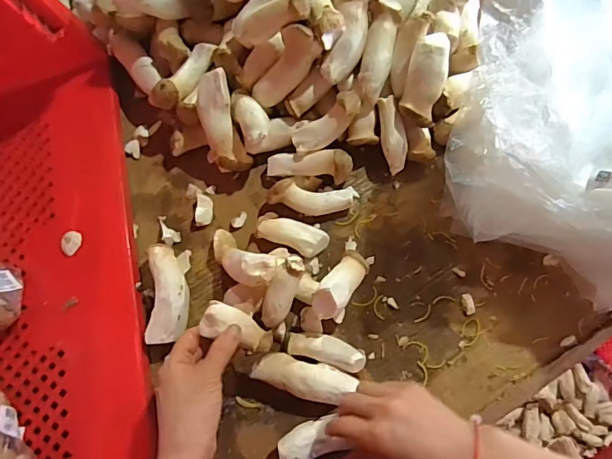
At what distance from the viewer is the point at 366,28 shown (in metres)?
0.522

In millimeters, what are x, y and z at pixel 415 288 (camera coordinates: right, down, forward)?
(130, 70, 524)

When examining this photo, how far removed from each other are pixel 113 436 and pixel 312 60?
46.6 centimetres

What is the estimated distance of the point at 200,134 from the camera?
1.899 ft

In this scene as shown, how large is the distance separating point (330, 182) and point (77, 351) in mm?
351

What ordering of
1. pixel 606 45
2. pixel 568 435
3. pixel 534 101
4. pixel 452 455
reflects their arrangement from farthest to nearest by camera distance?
pixel 568 435
pixel 606 45
pixel 534 101
pixel 452 455

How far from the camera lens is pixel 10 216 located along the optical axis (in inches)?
23.09

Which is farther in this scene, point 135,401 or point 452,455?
point 135,401

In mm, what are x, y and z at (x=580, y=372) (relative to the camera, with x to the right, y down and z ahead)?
(709, 370, 1119)

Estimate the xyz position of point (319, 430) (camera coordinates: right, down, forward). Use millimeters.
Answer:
(14, 203, 456)

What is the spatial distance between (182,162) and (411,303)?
34.3 centimetres

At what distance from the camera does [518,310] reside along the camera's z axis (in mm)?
502

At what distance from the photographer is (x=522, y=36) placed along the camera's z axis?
0.431m

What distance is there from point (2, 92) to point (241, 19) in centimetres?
32.3

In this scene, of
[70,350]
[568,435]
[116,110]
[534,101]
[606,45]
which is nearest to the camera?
[534,101]

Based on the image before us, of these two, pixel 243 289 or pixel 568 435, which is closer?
pixel 243 289

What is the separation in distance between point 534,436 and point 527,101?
100.6cm

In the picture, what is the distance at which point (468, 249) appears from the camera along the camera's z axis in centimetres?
53.1

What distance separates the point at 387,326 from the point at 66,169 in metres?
0.442

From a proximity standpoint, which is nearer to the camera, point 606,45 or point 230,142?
point 606,45

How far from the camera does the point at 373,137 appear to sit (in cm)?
56.2

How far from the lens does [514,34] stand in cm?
42.8

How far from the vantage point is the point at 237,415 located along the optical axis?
498 mm
